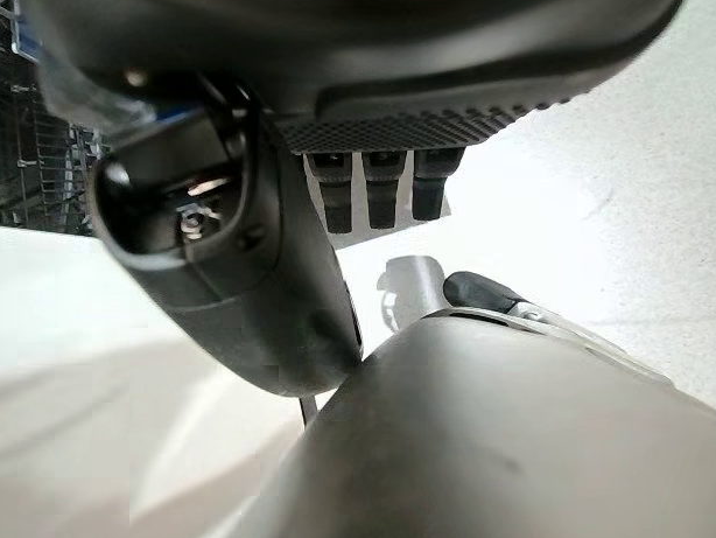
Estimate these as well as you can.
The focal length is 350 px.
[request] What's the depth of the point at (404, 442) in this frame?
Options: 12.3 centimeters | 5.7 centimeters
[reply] 5.7 centimeters
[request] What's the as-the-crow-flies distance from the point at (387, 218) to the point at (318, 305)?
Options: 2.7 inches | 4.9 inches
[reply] 4.9 inches
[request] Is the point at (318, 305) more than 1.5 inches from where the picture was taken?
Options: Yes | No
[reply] Yes
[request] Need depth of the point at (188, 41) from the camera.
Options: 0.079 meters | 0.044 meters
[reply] 0.044 meters
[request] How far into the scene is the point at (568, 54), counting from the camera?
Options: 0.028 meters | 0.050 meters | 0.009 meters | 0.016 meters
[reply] 0.050 meters
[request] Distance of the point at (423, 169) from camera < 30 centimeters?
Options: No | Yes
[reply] Yes
